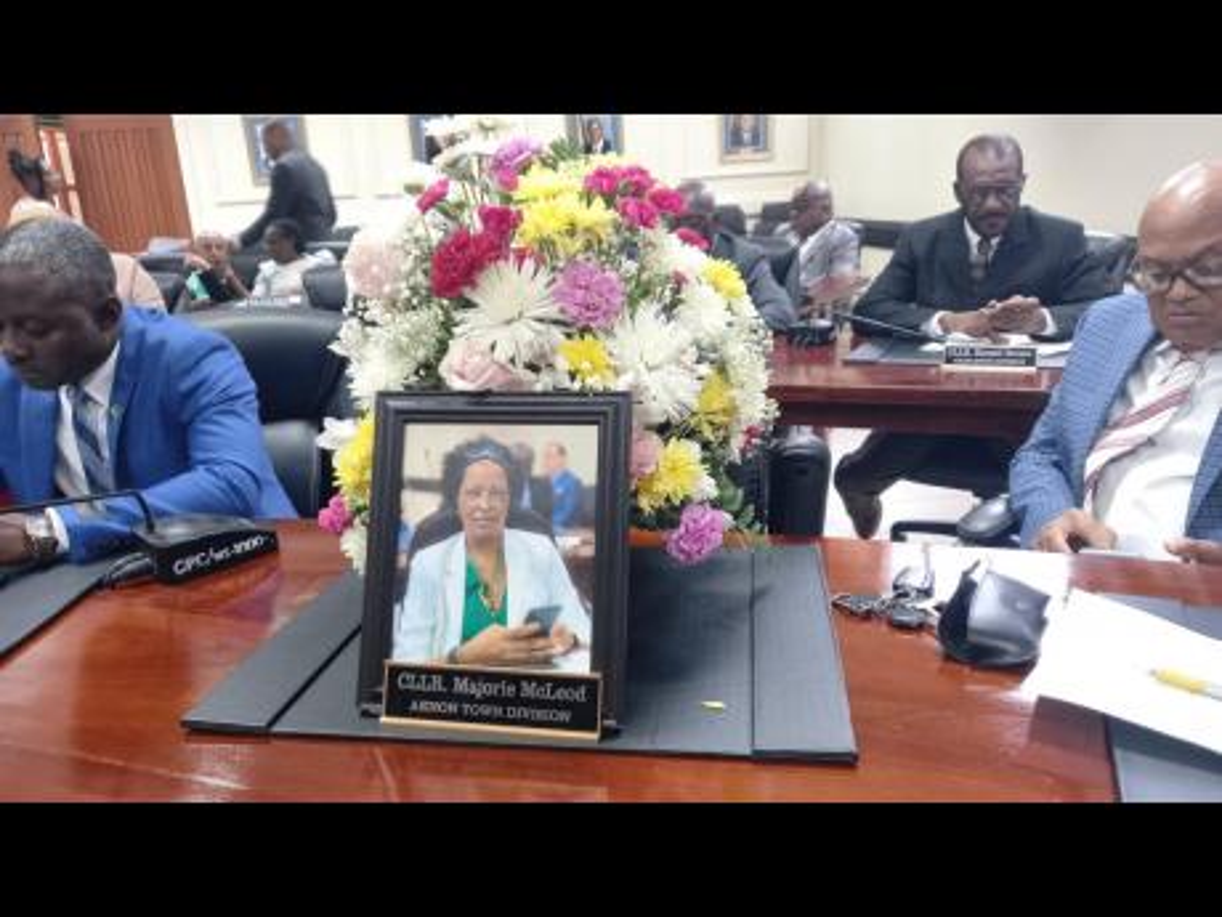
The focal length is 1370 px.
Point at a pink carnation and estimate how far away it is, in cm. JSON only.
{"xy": [476, 368], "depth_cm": 149.9}
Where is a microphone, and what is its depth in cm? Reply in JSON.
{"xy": [888, 328], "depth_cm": 318.5}
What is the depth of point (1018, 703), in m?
1.494
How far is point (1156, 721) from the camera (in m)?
1.420
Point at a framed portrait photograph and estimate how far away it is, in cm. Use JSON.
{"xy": [498, 538], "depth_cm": 148.5}
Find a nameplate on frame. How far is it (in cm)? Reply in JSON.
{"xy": [492, 700], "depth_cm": 147.0}
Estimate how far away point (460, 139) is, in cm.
159.7
